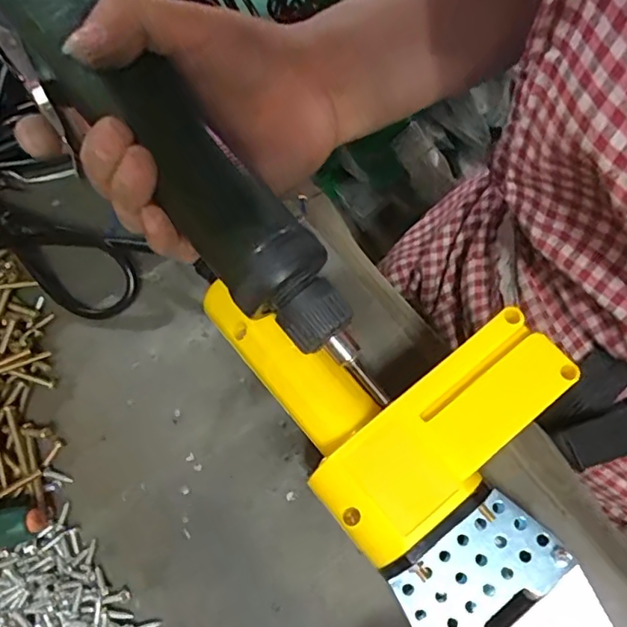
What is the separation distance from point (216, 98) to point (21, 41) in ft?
0.24

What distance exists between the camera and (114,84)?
0.22 metres

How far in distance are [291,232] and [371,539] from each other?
125mm

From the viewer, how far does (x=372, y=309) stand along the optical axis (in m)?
0.30

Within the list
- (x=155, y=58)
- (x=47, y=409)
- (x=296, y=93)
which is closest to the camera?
(x=155, y=58)

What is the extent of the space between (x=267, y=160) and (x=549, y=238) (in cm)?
14.7

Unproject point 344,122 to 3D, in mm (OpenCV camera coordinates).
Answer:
(15, -86, 267)

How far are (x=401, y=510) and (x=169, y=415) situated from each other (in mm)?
136

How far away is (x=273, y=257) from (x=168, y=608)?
167 millimetres

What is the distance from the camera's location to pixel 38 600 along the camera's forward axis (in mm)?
242

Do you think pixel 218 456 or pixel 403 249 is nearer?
pixel 218 456

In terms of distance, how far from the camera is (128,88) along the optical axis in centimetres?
22.6

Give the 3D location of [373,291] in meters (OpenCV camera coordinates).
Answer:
(0.033, -0.010, 0.304)

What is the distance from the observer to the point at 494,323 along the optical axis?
0.754 feet

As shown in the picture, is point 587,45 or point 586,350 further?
point 586,350

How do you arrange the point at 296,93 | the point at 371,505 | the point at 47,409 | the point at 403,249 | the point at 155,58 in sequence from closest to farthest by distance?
the point at 371,505
the point at 155,58
the point at 296,93
the point at 47,409
the point at 403,249

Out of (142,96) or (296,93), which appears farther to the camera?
(296,93)

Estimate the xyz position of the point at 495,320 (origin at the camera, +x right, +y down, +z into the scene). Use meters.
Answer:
(0.078, 0.004, 0.230)

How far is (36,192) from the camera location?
353 millimetres

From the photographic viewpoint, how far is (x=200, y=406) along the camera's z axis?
28.0cm

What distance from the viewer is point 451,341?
0.40 m

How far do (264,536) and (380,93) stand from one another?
0.22m

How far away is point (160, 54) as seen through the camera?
9.03 inches
